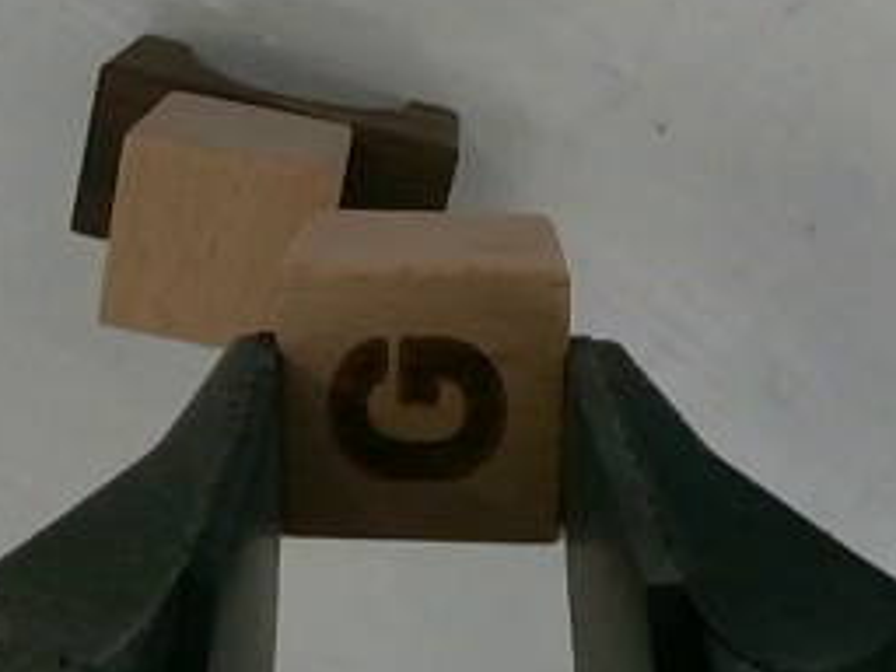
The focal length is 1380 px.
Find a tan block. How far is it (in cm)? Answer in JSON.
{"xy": [418, 320], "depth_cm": 13.5}
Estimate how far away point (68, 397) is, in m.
0.251
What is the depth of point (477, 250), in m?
0.141
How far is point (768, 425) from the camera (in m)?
0.254
